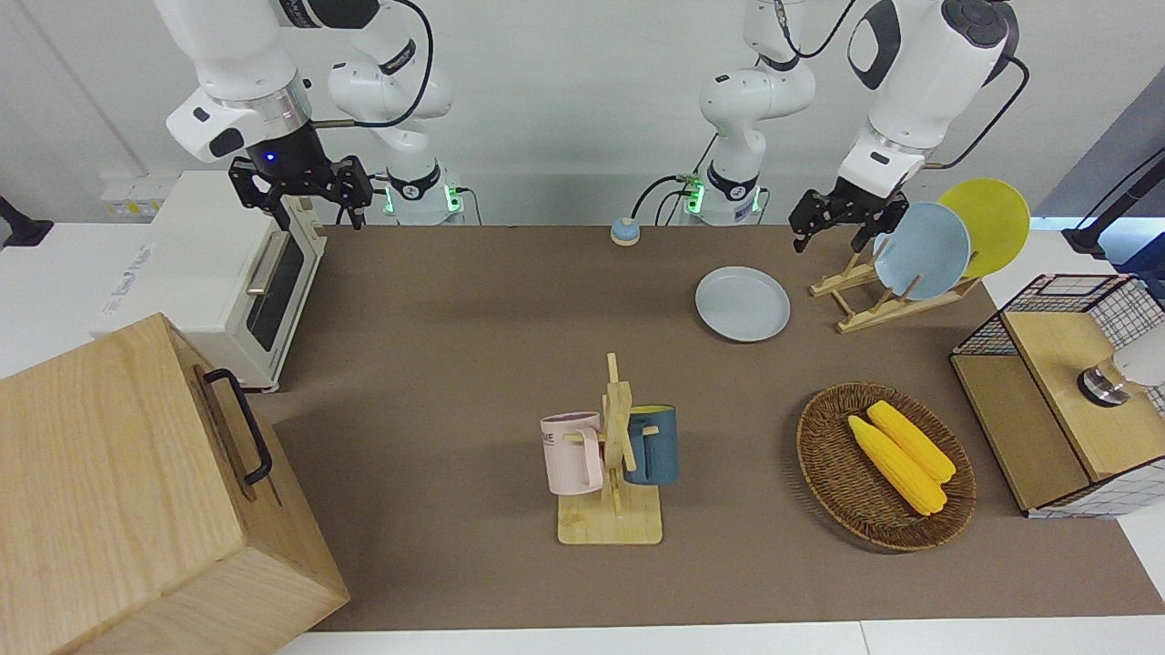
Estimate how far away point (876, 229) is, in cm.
80.2
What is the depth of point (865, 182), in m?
0.65
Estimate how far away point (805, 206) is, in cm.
77.4
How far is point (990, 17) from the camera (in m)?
0.56
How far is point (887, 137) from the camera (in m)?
0.65
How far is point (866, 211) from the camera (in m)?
0.76
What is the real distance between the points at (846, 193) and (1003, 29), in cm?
22.5
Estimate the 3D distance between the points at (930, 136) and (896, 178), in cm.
5.7
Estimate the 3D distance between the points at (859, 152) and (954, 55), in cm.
12.7
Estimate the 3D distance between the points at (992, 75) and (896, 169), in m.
0.17
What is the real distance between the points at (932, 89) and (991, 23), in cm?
7.3
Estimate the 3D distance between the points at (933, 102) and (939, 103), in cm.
0.6
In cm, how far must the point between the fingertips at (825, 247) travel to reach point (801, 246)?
5.3
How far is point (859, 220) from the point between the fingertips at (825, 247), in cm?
7.1
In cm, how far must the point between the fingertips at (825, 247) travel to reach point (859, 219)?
7.2
